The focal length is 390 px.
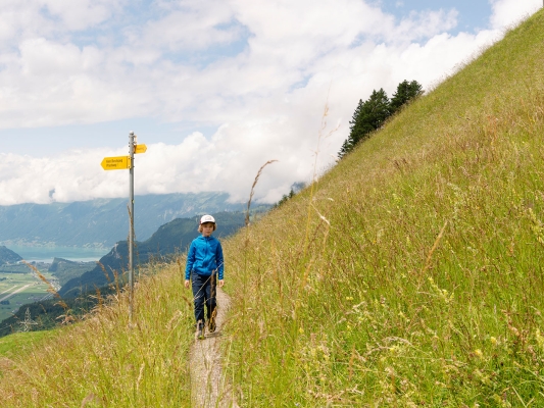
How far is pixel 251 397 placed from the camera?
280cm

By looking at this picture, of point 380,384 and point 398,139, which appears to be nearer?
point 380,384

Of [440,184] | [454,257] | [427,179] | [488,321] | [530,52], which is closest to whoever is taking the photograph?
[488,321]

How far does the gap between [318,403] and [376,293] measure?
123cm

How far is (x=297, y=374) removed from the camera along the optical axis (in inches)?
114

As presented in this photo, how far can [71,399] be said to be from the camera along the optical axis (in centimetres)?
380

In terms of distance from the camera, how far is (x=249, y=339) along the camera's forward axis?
2.71m

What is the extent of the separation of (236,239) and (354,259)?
12554 millimetres

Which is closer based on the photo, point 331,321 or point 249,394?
point 249,394

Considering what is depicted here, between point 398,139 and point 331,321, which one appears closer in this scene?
point 331,321

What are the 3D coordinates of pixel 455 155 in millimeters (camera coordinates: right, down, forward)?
(3273, -863, 7037)

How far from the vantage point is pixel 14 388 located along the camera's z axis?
4905 mm

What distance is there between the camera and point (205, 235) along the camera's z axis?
6.63m

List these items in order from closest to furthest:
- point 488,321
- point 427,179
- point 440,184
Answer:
point 488,321
point 440,184
point 427,179

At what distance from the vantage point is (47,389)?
4144 mm

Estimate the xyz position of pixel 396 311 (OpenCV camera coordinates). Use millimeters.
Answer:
(949, 821, 3006)

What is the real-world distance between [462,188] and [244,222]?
145 inches

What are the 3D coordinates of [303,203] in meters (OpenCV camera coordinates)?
(1.21, -0.02, 15.09)

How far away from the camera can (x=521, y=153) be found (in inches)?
192

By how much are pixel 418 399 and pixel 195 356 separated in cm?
283

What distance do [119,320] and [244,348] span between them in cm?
279

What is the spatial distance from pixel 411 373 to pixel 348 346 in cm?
85

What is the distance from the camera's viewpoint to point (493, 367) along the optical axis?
7.09 ft
